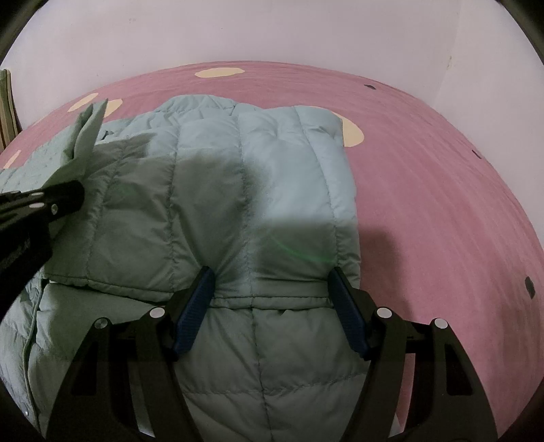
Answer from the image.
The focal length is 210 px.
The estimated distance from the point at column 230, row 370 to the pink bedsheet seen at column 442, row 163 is thirty-six centimetres.
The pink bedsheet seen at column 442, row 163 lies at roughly twenty-four centimetres from the camera.
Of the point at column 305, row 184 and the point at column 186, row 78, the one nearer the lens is the point at column 305, row 184.
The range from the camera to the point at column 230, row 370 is eight centimetres.
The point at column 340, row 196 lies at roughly twelve centimetres from the camera.
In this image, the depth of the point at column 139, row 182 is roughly twelve centimetres.
